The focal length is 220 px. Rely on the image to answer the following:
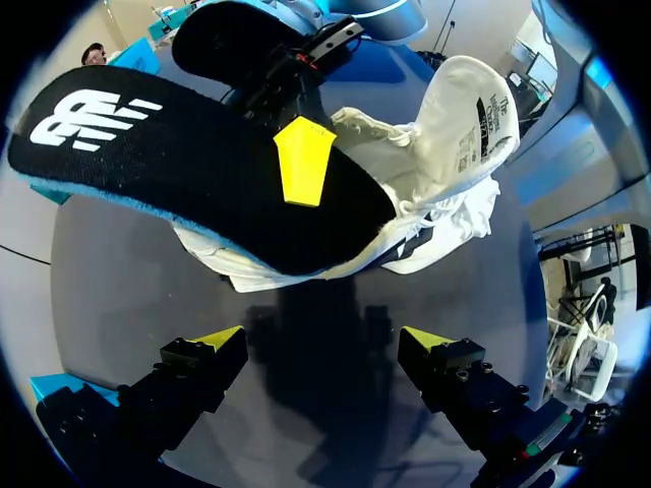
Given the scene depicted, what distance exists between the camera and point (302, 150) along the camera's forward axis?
0.09 metres

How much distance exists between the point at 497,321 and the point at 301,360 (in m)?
0.23

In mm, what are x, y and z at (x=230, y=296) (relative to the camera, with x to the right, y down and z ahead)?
(-89, 45, 188)

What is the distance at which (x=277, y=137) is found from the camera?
3.56 inches

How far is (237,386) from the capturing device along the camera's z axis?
0.17 m

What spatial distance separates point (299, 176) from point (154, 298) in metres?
0.22

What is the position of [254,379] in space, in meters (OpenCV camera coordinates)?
(-0.066, 0.125, 0.171)

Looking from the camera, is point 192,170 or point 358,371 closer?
point 192,170

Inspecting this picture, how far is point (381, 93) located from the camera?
0.845 feet

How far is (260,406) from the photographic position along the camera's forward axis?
6.47 inches

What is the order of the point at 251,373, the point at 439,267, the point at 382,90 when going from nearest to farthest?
the point at 251,373 < the point at 439,267 < the point at 382,90

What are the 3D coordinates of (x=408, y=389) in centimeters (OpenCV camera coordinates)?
(8.6, 14.3, 17.2)

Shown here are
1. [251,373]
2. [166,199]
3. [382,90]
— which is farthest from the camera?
[382,90]

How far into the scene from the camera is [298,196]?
0.09 m

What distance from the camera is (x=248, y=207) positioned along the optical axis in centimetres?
7.8

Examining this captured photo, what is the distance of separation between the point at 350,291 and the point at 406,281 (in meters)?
0.06

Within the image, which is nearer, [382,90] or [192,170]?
[192,170]

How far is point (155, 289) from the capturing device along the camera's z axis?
185 millimetres

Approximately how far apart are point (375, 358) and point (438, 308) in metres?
0.08

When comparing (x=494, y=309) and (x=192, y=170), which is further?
(x=494, y=309)

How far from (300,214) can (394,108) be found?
266mm

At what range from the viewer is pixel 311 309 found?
18.9 centimetres

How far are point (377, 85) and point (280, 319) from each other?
356mm
